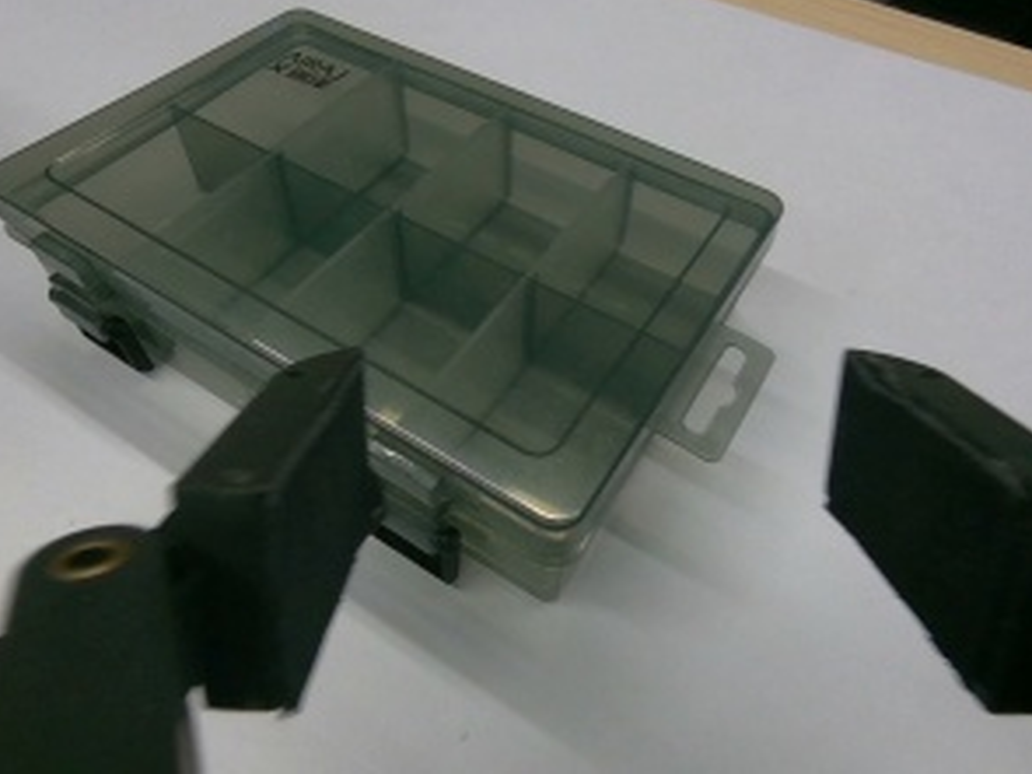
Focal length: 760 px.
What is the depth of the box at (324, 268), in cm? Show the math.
Physical size ≈ 22.1 cm
Edges: (26, 147), (729, 434)
Size in the image = √((729 - 26)² + (434 - 147)²) = 759 px
Depth = focal length × physical size / size in the image = 760 × 22.1 / 759 = 22.1 cm
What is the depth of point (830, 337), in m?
0.258
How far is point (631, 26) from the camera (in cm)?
37.9
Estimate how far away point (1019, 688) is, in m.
0.071
